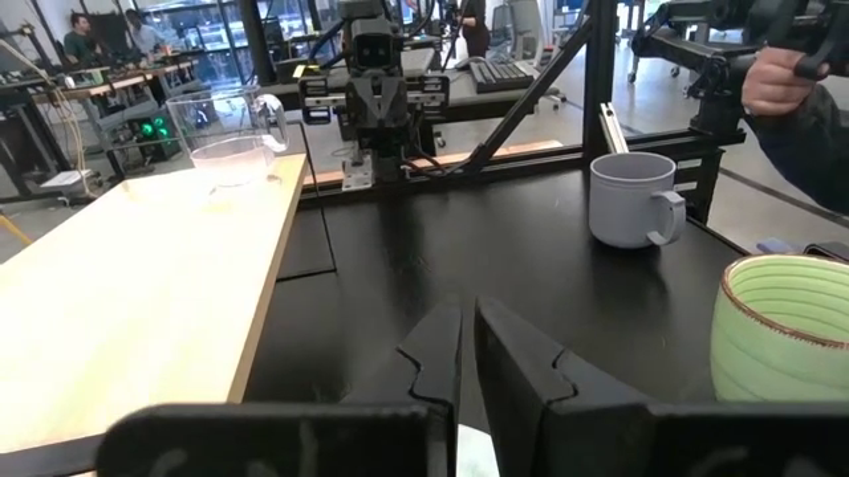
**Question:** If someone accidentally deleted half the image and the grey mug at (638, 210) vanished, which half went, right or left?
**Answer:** right

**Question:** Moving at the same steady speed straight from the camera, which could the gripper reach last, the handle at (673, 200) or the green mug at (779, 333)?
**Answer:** the handle

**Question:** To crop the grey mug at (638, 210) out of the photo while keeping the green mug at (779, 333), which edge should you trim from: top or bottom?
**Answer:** top

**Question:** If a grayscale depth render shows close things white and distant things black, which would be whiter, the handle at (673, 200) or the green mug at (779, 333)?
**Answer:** the green mug

